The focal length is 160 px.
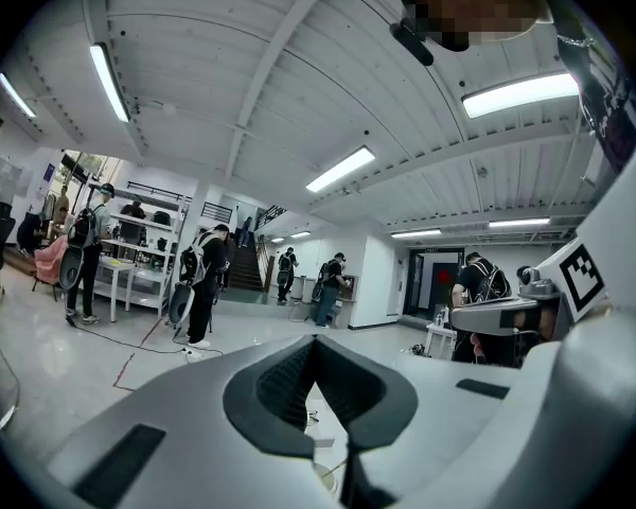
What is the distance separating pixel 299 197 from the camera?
3.625 m

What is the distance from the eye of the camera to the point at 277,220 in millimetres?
4772

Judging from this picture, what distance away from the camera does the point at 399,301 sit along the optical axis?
477.3cm

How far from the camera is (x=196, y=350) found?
136.8 cm

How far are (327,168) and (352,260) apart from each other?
2279 mm

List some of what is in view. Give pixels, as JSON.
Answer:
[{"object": "cup", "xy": [324, 474]}]

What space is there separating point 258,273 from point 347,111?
4.704m

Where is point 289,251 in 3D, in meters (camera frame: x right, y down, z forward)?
(-0.746, -0.072, 4.168)

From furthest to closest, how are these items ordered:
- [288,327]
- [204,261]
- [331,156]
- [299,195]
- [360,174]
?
[299,195] → [288,327] → [360,174] → [331,156] → [204,261]

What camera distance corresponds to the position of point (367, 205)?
10.997 ft

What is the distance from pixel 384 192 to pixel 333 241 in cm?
211.0

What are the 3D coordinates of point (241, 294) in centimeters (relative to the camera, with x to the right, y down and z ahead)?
(-197.7, 102.5, 377.1)

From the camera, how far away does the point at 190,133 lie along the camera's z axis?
1687 mm

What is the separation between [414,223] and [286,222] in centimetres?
357.5

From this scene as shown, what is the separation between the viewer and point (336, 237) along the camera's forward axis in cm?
452.6

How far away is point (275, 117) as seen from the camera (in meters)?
1.546

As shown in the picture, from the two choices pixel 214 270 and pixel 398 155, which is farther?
pixel 398 155

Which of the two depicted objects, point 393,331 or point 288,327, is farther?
point 393,331
